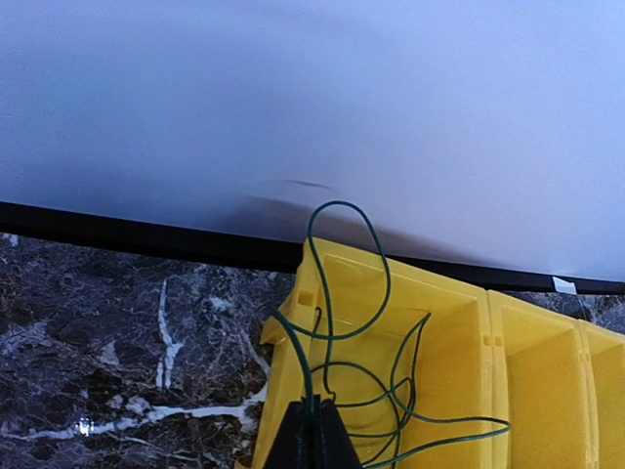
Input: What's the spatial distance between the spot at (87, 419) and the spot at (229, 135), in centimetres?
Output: 18.8 cm
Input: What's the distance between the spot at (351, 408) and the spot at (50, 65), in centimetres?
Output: 26.9 cm
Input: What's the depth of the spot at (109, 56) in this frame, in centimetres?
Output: 12.9 cm
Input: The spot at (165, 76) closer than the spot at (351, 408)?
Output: yes
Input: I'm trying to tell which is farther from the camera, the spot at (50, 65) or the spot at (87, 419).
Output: the spot at (87, 419)
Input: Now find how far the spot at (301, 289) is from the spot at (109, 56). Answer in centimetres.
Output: 14.7 cm
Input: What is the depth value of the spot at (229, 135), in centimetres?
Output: 18.2 cm
